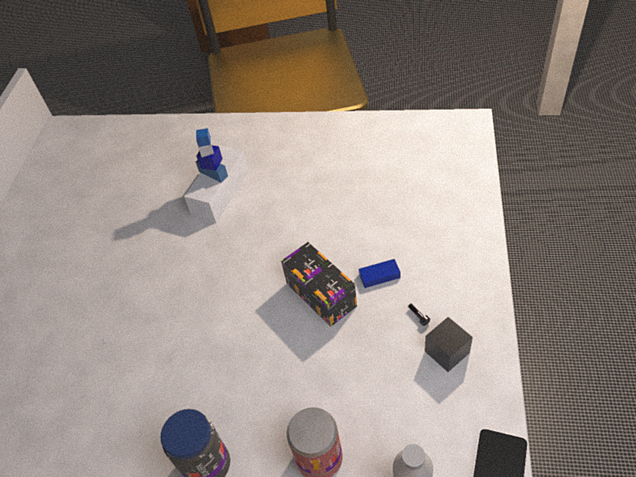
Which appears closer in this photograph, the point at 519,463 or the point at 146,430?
the point at 519,463

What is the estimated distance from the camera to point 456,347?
1.023 meters

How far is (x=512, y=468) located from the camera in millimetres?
939

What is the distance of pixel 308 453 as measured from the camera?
882mm

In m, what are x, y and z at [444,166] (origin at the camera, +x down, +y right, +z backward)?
(-0.155, 0.273, -1.355)

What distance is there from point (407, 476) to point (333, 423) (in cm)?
12.9

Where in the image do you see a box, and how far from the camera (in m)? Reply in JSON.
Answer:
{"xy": [319, 283], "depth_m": 1.105}

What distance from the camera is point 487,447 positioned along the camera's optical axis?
962 millimetres

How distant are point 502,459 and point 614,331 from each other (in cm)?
98.3

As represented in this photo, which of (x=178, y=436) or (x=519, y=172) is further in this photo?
(x=519, y=172)

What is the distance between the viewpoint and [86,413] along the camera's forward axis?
3.533 feet

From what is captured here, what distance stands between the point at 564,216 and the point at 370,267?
3.623 ft

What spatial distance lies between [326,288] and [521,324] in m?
0.922

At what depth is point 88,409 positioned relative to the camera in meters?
1.081

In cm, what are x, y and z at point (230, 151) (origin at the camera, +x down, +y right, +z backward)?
(-18.8, -18.8, -136.1)

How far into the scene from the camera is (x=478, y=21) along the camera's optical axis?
275.4 centimetres

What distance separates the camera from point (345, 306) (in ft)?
3.688

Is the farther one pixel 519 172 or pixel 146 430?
pixel 519 172
